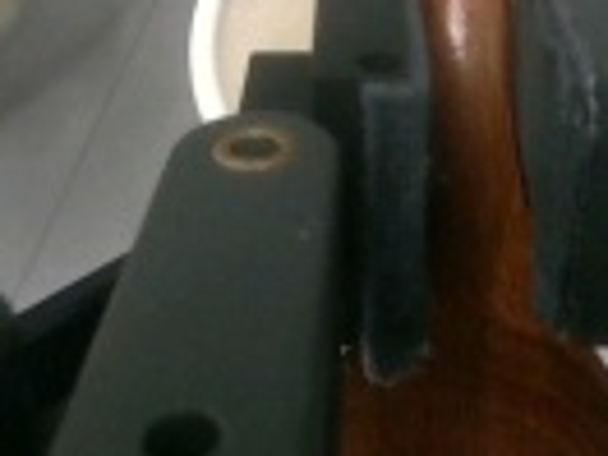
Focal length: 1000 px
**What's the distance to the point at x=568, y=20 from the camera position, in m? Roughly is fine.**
0.09 meters.

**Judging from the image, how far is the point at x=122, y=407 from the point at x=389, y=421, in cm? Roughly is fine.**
5 centimeters.

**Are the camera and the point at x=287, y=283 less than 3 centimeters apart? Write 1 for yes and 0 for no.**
0

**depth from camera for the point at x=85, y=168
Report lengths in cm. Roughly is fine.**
22 centimeters.

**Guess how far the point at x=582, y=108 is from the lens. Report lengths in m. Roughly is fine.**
0.08 meters.

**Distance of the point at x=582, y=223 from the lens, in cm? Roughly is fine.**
9 centimeters.

